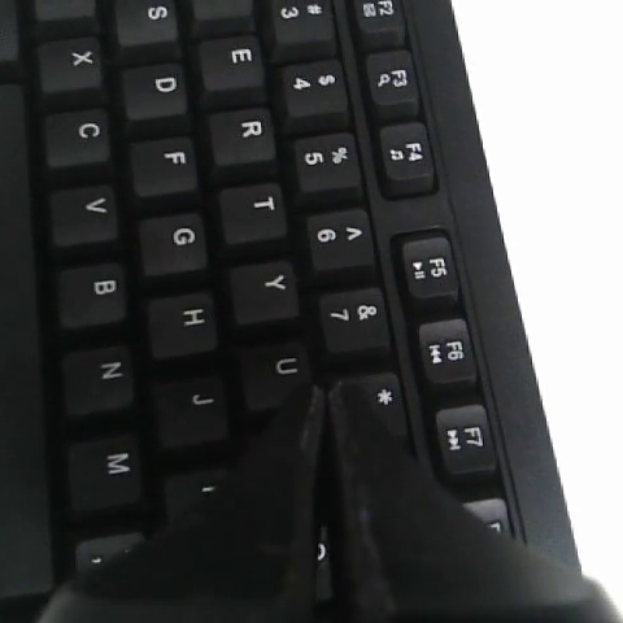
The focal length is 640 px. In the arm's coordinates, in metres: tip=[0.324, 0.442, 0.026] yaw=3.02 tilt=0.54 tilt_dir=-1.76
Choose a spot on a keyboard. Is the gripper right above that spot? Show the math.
Keyboard: pixel (218, 195)
Spot straight below the gripper: (319, 456)
Offset right in the image ≈ -0.024 m
Offset up in the image ≈ 0.058 m
Image right, in the arm's axes = (cos(yaw), sin(yaw)) = (cos(3.02), sin(3.02)) = (-0.993, 0.121)
Image up, in the arm's axes = (-sin(yaw), cos(yaw)) = (-0.121, -0.993)
Move = offset right × image right + offset up × image up = -0.024 × (-0.993, 0.121) + 0.058 × (-0.121, -0.993) = (0.017, -0.060) m
New position = tip + move = (0.324, 0.442) + (0.017, -0.060) = (0.341, 0.382) m
Length of the move = √(0.017² + (-0.060)²) = 0.062 m
Lined up (within 0.02 m)? 0.062 ≥ 0.02, so no
